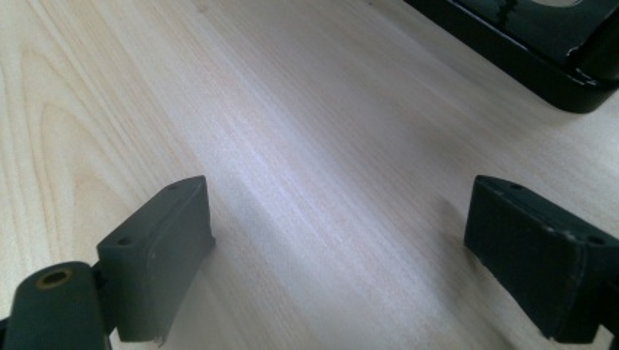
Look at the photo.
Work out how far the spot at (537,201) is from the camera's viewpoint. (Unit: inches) The spot at (537,201) sits about 2.9 in away.
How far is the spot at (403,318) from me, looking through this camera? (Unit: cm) It's 9.0 cm away.
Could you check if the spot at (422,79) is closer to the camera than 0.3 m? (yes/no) Yes
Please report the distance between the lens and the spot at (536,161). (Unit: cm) Maybe 11.4 cm.
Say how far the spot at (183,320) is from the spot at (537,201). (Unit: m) Around 0.098 m, point to point.
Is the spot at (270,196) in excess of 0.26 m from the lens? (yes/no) No
